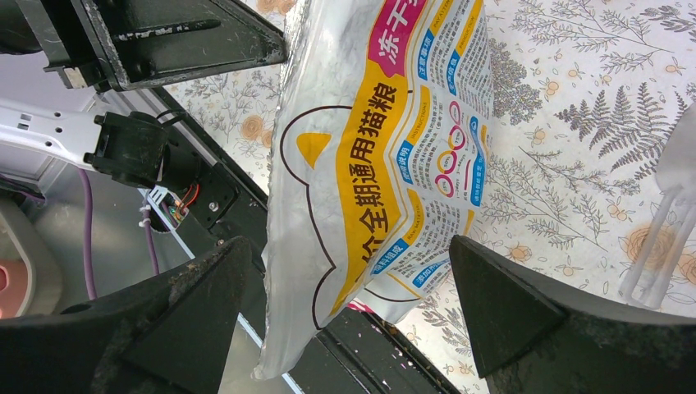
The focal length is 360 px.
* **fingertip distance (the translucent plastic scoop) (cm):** 38
